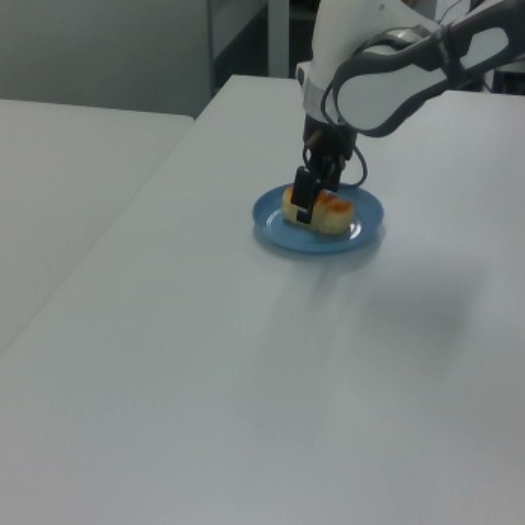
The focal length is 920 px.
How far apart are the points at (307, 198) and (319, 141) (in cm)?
8.1
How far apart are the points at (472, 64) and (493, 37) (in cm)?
3.6
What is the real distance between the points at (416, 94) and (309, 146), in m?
0.252
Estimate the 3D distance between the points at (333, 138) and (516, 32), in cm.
33.0
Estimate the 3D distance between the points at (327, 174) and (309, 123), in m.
0.082
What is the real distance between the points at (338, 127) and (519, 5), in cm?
33.2
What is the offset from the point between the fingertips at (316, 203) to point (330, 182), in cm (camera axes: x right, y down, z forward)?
2.3, -3.4, 1.7
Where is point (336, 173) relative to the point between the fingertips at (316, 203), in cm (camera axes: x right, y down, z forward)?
3.0, -4.5, 0.1
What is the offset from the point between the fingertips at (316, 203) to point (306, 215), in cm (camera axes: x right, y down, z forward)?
-2.3, 2.4, -5.0
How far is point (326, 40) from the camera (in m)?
1.154
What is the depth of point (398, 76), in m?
1.041
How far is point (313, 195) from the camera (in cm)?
131.0
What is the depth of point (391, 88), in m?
1.050
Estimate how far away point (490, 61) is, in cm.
98.5
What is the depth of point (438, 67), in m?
1.013
